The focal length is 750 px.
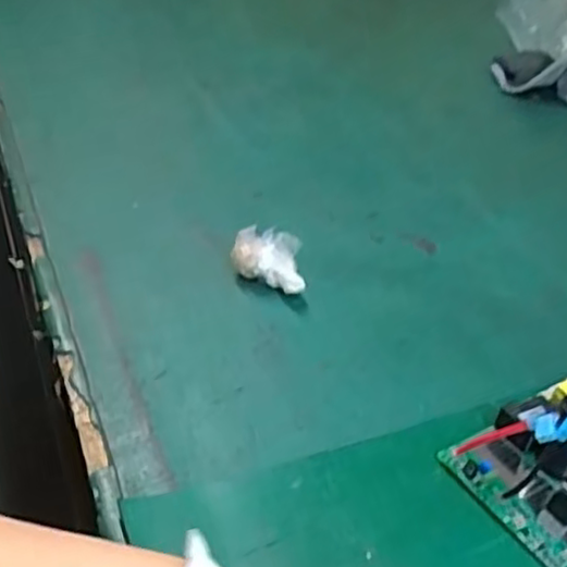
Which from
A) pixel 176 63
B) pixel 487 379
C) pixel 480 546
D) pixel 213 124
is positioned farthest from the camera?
pixel 176 63

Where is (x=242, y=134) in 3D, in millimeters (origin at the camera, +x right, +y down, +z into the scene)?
(-46, -163, 839)

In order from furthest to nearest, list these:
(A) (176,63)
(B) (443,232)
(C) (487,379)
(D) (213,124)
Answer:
(A) (176,63), (D) (213,124), (B) (443,232), (C) (487,379)

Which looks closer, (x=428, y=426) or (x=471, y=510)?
(x=471, y=510)

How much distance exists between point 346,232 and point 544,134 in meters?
0.375

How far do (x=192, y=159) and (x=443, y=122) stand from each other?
348 millimetres

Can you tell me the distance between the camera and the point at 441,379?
0.533 meters

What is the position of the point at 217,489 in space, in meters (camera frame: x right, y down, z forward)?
(-0.039, 0.121, 0.435)

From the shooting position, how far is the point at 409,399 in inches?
20.15

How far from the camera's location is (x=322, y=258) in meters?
0.648

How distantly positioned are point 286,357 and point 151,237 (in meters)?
0.196

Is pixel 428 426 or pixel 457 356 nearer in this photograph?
pixel 428 426

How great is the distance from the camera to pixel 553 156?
87.6cm

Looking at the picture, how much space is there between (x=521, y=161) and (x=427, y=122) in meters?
0.140

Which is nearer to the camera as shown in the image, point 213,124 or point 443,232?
point 443,232

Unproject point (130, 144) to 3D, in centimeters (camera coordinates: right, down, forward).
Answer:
(-15.6, -14.1, 77.0)

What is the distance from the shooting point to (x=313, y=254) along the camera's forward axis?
2.135 feet

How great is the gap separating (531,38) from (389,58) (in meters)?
0.235

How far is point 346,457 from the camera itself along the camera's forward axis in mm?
464

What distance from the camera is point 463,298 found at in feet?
2.013

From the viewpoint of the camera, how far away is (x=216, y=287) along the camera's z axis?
0.608 m

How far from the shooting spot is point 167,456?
0.454 meters

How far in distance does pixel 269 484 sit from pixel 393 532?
7.6 centimetres
